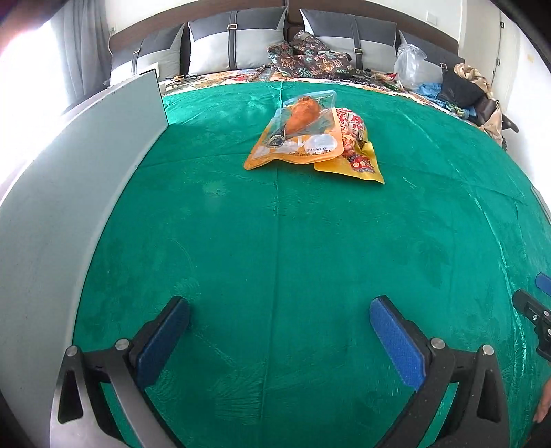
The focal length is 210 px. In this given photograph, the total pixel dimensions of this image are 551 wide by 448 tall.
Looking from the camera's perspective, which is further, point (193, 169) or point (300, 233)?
point (193, 169)

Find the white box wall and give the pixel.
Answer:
[69,179]

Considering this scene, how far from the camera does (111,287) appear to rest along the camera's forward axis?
0.113 m

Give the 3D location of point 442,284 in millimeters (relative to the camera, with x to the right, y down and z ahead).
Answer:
(115, 33, 113)

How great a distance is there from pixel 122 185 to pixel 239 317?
184mm

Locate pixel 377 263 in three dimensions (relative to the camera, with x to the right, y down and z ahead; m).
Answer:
(0.064, 0.017, 0.125)

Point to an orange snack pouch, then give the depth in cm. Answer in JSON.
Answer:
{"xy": [299, 134], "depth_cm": 19.8}

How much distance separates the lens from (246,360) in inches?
3.66

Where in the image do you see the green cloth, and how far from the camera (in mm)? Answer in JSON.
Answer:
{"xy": [275, 258], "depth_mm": 129}

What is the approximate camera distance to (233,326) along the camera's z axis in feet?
0.341

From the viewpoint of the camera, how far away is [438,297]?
107 millimetres

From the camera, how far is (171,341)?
0.275ft

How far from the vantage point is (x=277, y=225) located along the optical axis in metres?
0.143

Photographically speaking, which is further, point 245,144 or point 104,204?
point 245,144

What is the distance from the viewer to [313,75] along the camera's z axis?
27.02 inches

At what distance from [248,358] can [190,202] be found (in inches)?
4.83

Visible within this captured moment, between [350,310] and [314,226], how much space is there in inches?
2.43

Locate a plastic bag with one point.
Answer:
(409, 65)

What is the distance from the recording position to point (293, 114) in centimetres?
22.6

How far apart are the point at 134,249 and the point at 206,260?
0.063 m

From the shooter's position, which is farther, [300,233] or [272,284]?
[300,233]
